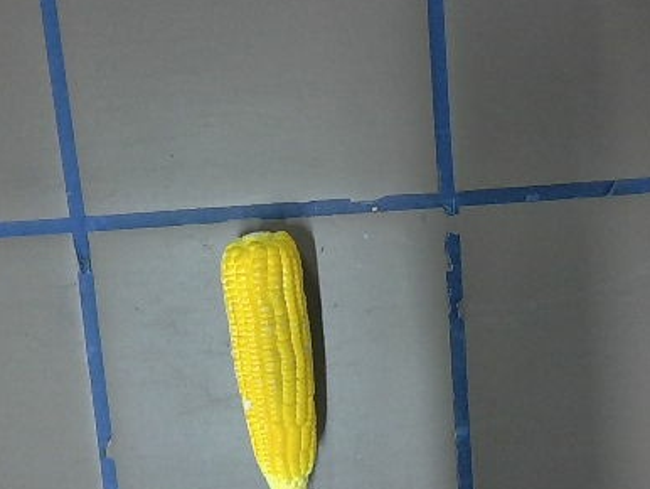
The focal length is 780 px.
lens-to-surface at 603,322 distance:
50.4cm
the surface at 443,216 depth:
50.1cm
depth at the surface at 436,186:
49.8cm
